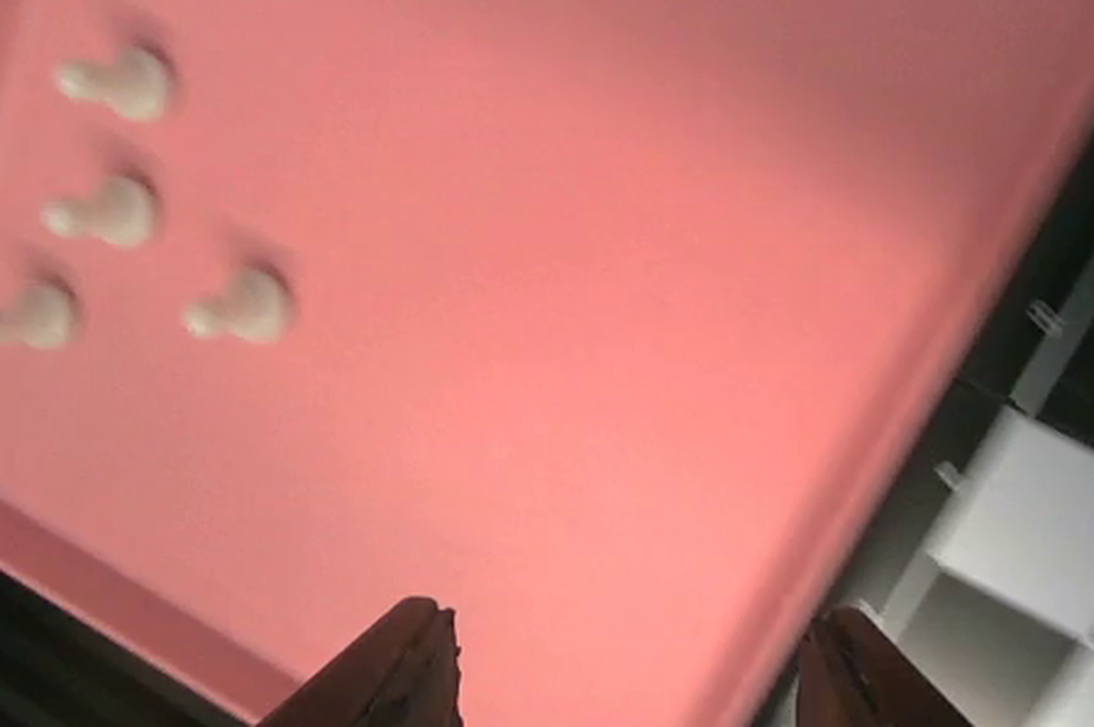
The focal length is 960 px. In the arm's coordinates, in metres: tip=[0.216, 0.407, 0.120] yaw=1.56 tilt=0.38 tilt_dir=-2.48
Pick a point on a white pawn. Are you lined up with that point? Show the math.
White pawn: pixel (133, 84)
Where the gripper would land: (760, 414)
Error right in the picture: about -0.137 m
Error up in the picture: about 0.066 m
Picture right, in the arm's axes = (cos(yaw), sin(yaw)) = (cos(1.56), sin(1.56)) = (0.011, 1.000)
Picture up, in the arm's axes = (-sin(yaw), cos(yaw)) = (-1.000, 0.011)
Move = error right * picture right + error up * picture up = -0.137 * (0.011, 1.000) + 0.066 * (-1.000, 0.011) = (-0.068, -0.136) m
Goal = tip + move = (0.216, 0.407) + (-0.068, -0.136) = (0.148, 0.271) m
Distance to move = sqrt((-0.068)^2 + (-0.136)^2) = 0.152 m
Lined up (within 0.02 m)? 0.152 >= 0.02, so no
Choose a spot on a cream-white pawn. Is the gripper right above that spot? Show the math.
Cream-white pawn: pixel (252, 311)
Where the gripper would land: (760, 414)
Error right in the picture: about -0.113 m
Error up in the picture: about 0.017 m
Picture right, in the arm's axes = (cos(yaw), sin(yaw)) = (cos(1.56), sin(1.56)) = (0.011, 1.000)
Picture up, in the arm's axes = (-sin(yaw), cos(yaw)) = (-1.000, 0.011)
Move = error right * picture right + error up * picture up = -0.113 * (0.011, 1.000) + 0.017 * (-1.000, 0.011) = (-0.018, -0.113) m
Goal = tip + move = (0.216, 0.407) + (-0.018, -0.113) = (0.198, 0.294) m
Distance to move = sqrt((-0.018)^2 + (-0.113)^2) = 0.114 m
Lined up (within 0.02 m)? 0.114 >= 0.02, so no
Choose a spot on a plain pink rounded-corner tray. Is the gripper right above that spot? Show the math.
Plain pink rounded-corner tray: pixel (643, 89)
Where the gripper would land: (760, 414)
Error right in the picture: about -0.025 m
Error up in the picture: about 0.064 m
Picture right, in the arm's axes = (cos(yaw), sin(yaw)) = (cos(1.56), sin(1.56)) = (0.011, 1.000)
Picture up, in the arm's axes = (-sin(yaw), cos(yaw)) = (-1.000, 0.011)
Move = error right * picture right + error up * picture up = -0.025 * (0.011, 1.000) + 0.064 * (-1.000, 0.011) = (-0.064, -0.024) m
Goal = tip + move = (0.216, 0.407) + (-0.064, -0.024) = (0.152, 0.383) m
Distance to move = sqrt((-0.064)^2 + (-0.024)^2) = 0.068 m
Lined up (within 0.02 m)? 0.068 >= 0.02, so no
